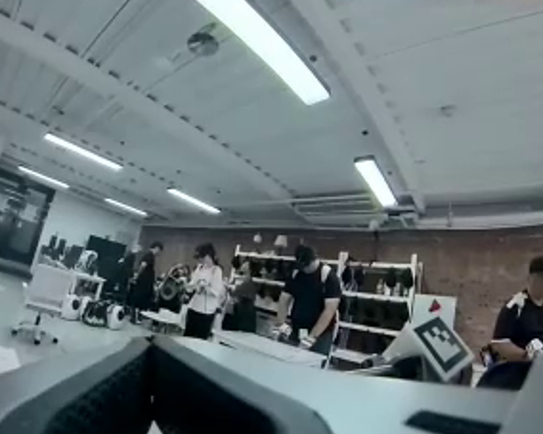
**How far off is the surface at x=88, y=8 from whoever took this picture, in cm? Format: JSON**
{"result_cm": 152.4}

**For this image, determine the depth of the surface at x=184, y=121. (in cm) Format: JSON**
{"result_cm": 293.6}

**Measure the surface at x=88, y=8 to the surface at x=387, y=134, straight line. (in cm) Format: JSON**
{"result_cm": 269.6}

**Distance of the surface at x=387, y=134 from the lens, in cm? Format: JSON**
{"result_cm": 268.1}

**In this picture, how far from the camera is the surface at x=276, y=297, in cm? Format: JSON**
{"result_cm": 448.5}

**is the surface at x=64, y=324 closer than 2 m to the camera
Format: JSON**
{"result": false}

